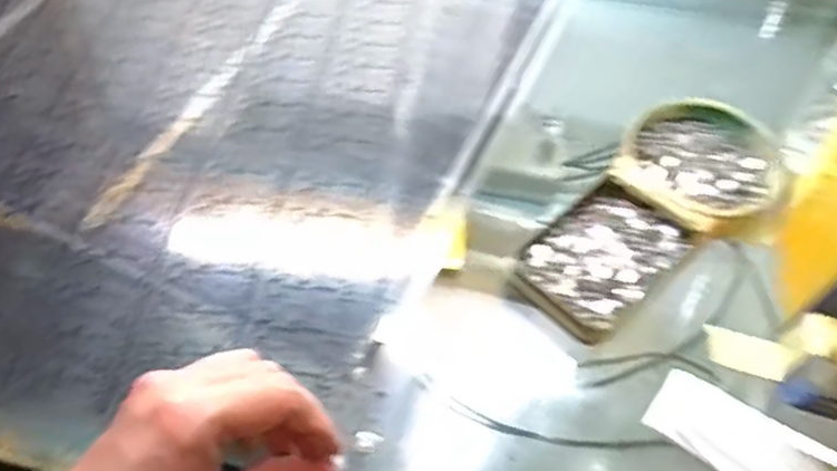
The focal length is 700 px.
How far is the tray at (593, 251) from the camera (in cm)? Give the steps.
Edges: (651, 205), (545, 313)
True span ≈ 7.7 cm
Span in the image = √((651 - 545)² + (313 - 205)²) = 151 px
Distance from the camera = focal length · true span / span in the image = 700 · 7.7 / 151 = 35.7 cm
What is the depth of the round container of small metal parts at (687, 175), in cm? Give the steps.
Edges: (635, 120), (776, 212)
True span ≈ 9.2 cm
Span in the image = √((776 - 635)² + (212 - 120)²) = 168 px
Distance from the camera = focal length · true span / span in the image = 700 · 9.2 / 168 = 38.3 cm
